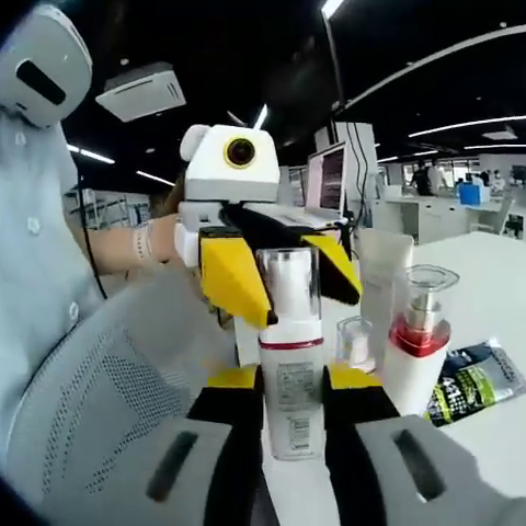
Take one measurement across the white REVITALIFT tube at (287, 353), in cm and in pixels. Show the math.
Actual span ≈ 2.9 cm
Edge pixels: (259, 355), (323, 352)
Span in pixels = √((323 − 259)² + (355 − 352)²) = 64 px
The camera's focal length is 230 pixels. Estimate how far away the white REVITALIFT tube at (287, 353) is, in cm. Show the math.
Depth = focal length × actual span ÷ span in pixels = 230 × 2.9 ÷ 64 = 10.4 cm
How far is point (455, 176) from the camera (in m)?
4.116
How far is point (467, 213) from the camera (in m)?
2.026
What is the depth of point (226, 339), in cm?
35.6
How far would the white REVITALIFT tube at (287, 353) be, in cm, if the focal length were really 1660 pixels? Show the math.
Depth = focal length × actual span ÷ span in pixels = 1660 × 2.9 ÷ 64 = 75.2 cm
